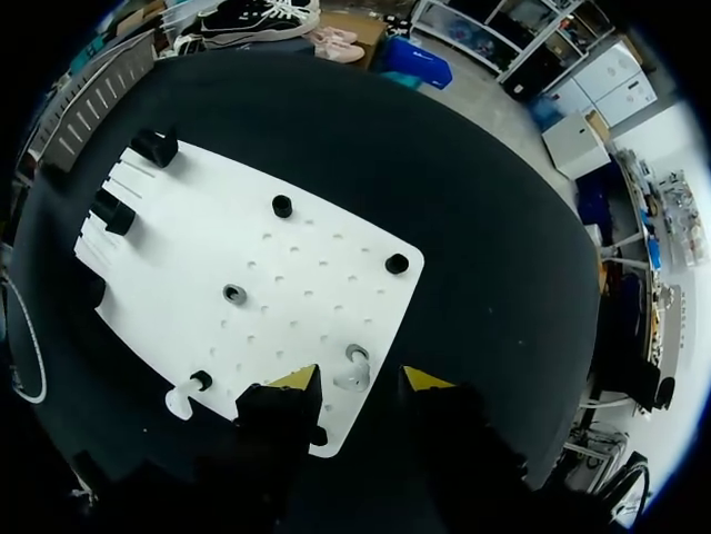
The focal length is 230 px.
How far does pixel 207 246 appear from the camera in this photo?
12.7cm

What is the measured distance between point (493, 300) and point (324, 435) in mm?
167

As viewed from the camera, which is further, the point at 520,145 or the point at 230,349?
the point at 520,145

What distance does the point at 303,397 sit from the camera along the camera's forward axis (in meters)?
0.08

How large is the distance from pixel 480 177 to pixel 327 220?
0.16 metres

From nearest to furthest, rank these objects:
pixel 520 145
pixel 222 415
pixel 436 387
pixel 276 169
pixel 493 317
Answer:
1. pixel 436 387
2. pixel 222 415
3. pixel 276 169
4. pixel 493 317
5. pixel 520 145

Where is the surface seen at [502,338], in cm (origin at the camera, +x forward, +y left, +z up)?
(17.6, -12.6, -5.3)

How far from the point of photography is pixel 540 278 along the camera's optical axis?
199 mm

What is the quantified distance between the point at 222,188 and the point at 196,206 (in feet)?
0.07

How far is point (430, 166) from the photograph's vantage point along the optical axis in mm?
182

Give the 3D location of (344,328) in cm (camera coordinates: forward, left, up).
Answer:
(14.0, 0.9, -3.0)

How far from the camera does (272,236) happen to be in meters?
0.14

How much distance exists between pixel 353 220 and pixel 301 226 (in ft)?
0.11

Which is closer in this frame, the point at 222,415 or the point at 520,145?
the point at 222,415

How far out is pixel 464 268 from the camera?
174mm

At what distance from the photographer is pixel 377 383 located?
0.481ft

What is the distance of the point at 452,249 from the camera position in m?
0.17
